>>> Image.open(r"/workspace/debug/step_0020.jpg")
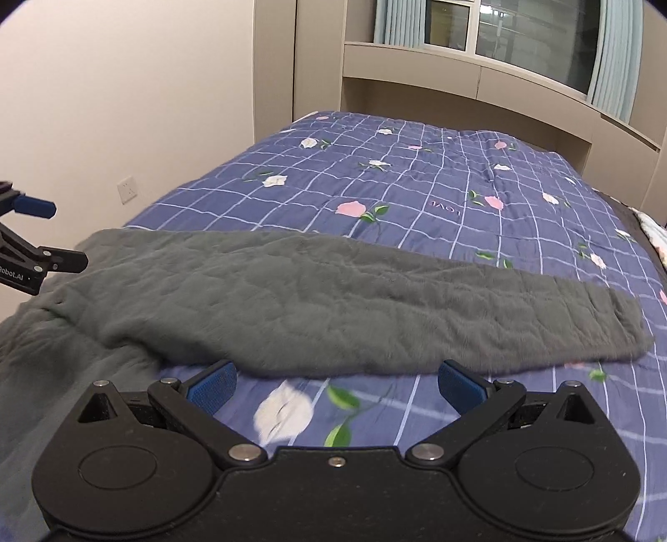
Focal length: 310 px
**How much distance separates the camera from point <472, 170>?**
65.6 centimetres

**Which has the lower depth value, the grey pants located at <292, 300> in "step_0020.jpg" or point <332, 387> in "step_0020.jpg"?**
Point <332, 387> in "step_0020.jpg"

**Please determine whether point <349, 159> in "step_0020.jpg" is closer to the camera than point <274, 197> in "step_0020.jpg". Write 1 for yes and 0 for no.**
0

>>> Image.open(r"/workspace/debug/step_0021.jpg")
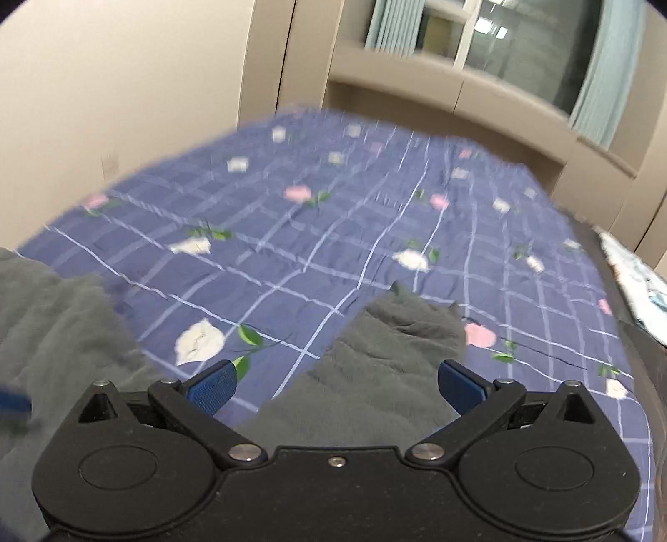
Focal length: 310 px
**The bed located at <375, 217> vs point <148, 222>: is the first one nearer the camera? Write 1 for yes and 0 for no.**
0

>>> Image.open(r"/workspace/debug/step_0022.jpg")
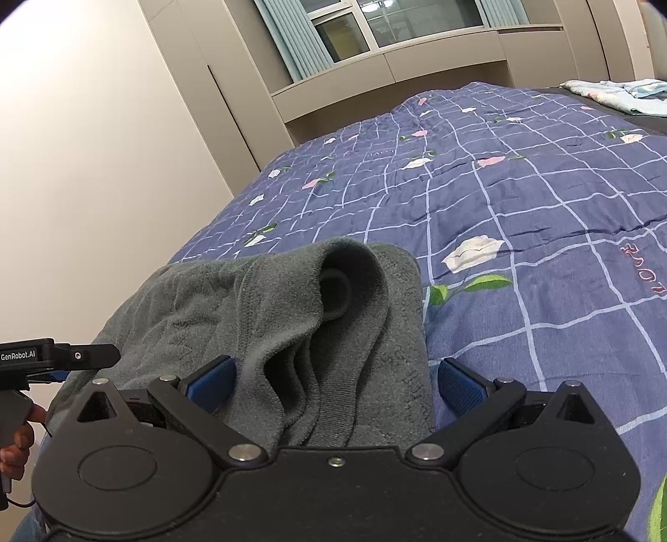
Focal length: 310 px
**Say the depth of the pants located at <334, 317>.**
13.4 centimetres

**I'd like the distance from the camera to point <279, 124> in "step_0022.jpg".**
168.3 centimetres

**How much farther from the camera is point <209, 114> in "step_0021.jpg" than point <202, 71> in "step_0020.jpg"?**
31.8 centimetres

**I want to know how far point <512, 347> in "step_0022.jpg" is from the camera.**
13.8 centimetres

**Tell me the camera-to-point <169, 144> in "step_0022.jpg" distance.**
150.7 centimetres

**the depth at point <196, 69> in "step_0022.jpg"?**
147.3 centimetres

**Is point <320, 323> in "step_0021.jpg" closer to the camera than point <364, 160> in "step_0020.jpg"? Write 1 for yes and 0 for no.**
1

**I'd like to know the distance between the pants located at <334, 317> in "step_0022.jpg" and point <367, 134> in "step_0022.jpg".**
89.9 centimetres

